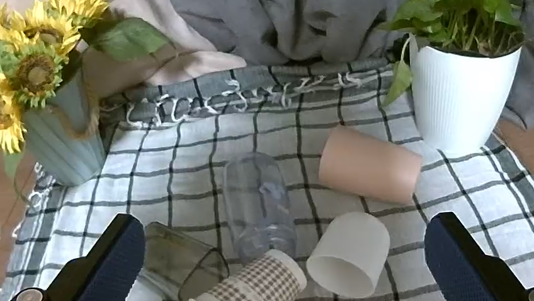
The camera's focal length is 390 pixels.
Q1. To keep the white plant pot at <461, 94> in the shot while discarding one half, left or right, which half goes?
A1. Left.

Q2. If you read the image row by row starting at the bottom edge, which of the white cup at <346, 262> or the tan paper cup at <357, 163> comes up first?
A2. The white cup.

